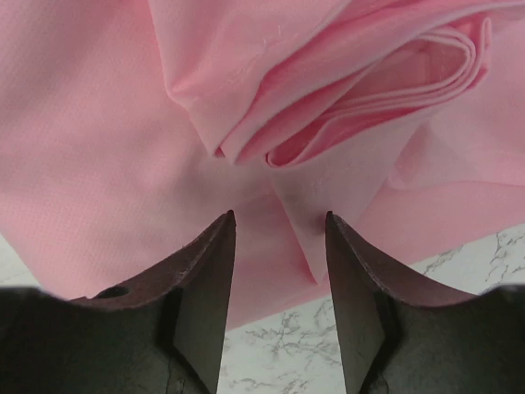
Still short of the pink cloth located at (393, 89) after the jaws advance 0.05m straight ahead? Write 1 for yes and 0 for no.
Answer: 0
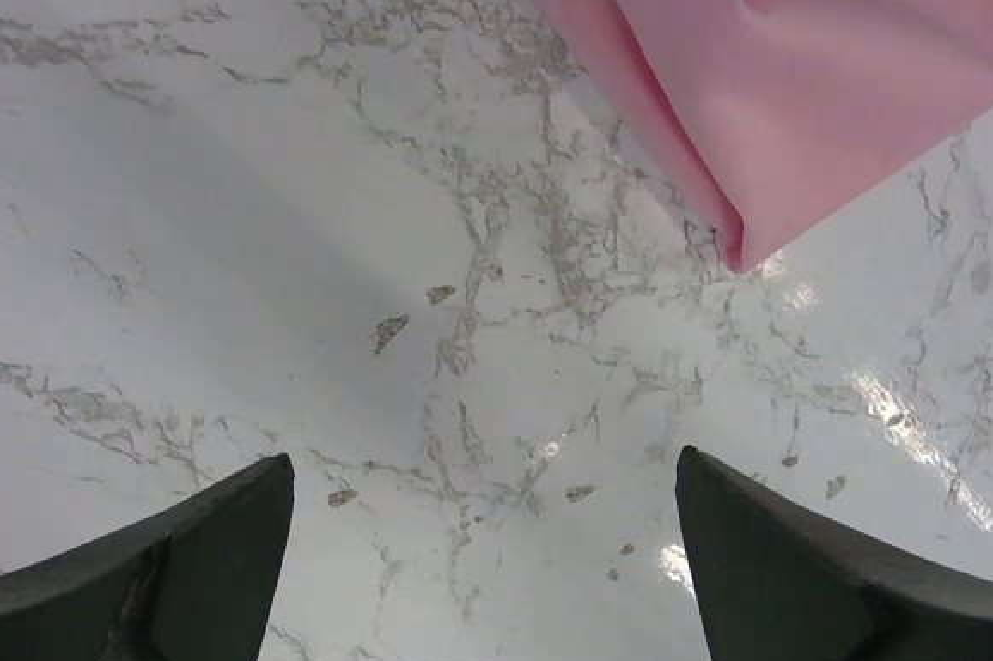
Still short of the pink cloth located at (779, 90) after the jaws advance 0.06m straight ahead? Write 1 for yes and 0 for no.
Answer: 1
